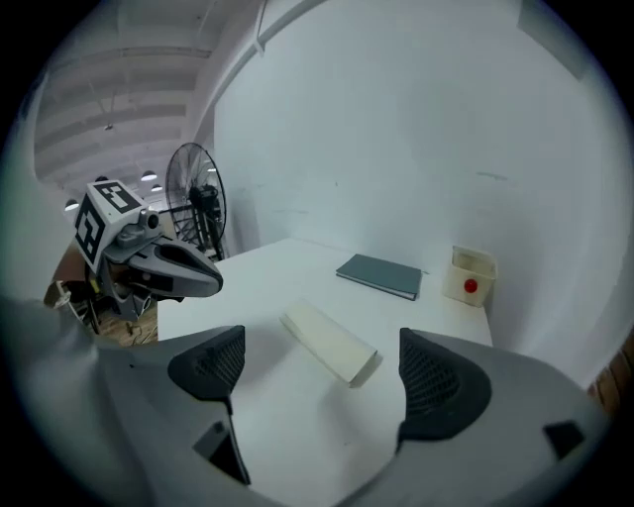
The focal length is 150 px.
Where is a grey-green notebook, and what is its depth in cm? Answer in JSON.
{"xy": [378, 276], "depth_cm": 39.5}
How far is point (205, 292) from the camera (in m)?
0.14
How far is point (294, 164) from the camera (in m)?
0.65
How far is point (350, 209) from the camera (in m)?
0.54
